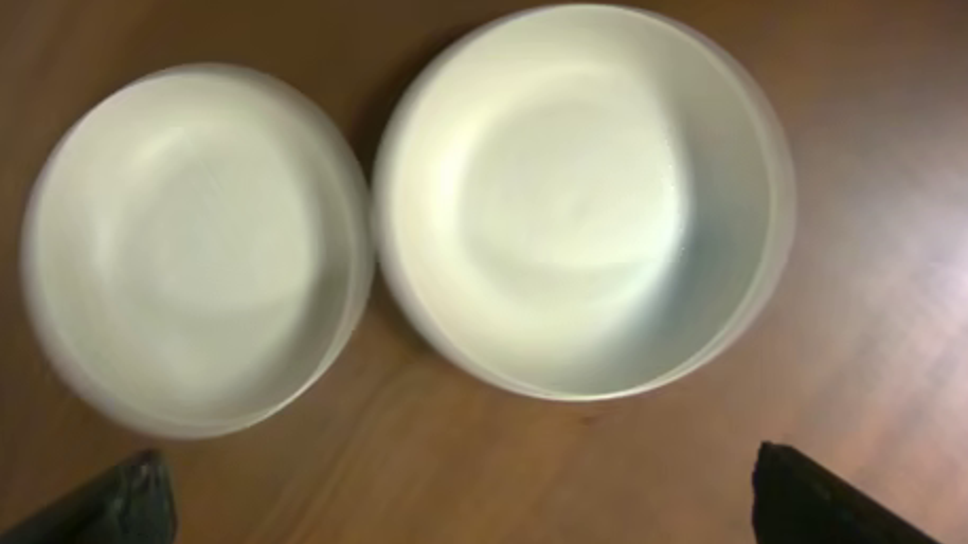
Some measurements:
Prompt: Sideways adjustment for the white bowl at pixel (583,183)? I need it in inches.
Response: About 3.0 inches right, I think.

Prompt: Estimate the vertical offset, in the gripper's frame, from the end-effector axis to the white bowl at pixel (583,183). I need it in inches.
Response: The gripper should go 2.6 inches down.

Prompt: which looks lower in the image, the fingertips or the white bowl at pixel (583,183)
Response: The fingertips are lower in the image.

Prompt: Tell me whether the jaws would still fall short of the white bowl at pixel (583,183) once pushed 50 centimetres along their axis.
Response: nope

